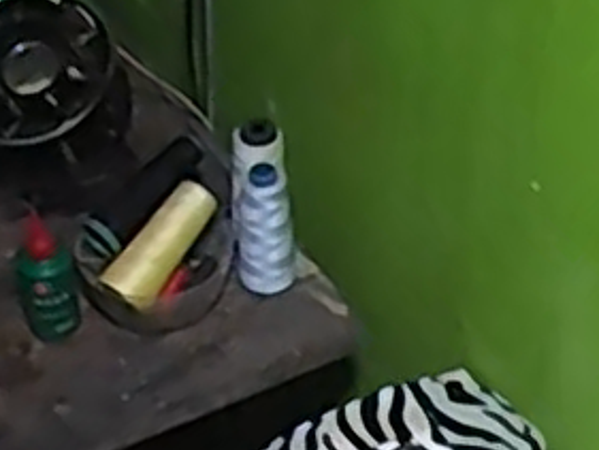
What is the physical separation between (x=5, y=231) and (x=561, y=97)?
548 mm

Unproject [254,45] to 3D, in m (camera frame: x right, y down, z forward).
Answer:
(-0.041, -0.166, 1.178)

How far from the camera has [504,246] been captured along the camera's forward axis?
0.868 metres

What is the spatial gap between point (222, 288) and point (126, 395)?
4.98 inches

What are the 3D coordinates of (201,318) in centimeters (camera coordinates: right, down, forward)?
(-8.0, 7.7, 102.7)

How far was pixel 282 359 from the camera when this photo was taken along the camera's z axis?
3.318 ft

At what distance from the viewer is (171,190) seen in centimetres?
102.6

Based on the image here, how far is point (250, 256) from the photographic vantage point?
1027 mm

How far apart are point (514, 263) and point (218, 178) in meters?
0.323

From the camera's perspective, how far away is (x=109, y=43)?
1.039 m

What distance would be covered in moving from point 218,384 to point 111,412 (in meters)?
0.087

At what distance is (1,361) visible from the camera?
3.230 ft

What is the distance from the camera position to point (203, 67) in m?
1.207

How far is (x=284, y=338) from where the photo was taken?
1022mm

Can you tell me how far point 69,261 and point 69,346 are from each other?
0.074 meters

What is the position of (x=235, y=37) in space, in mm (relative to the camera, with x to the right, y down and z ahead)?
(-60, -175, 1191)

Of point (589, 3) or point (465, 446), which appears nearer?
point (589, 3)

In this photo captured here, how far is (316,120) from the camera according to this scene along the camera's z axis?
1.125 meters

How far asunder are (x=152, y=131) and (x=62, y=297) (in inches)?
9.97
